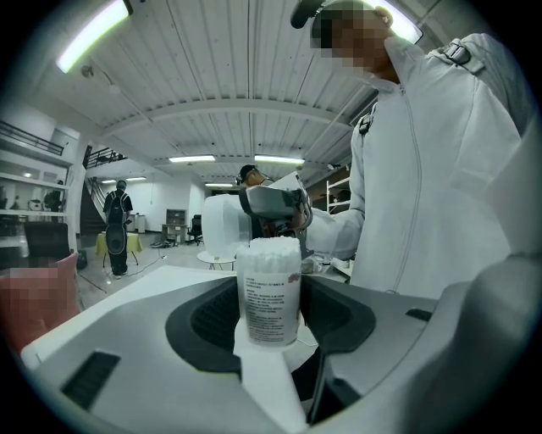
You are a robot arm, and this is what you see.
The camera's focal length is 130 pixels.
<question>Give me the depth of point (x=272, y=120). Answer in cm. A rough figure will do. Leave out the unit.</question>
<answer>221</answer>
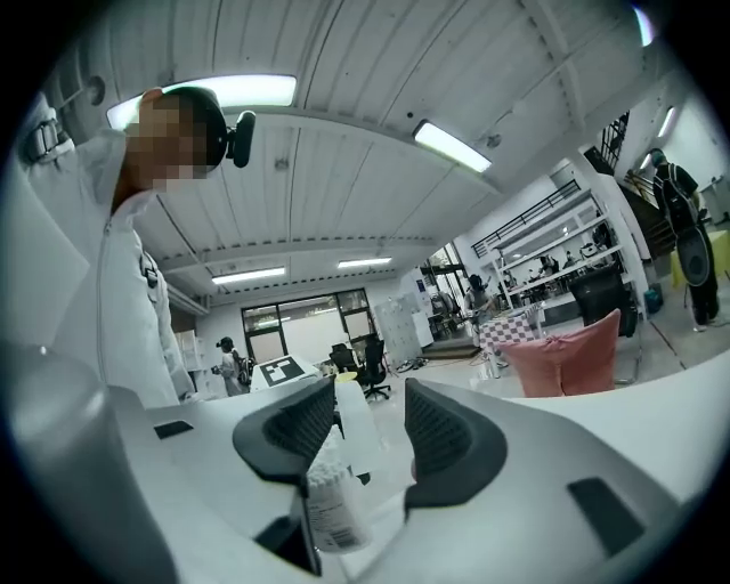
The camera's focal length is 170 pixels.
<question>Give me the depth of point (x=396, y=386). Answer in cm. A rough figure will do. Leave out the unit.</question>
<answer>334</answer>
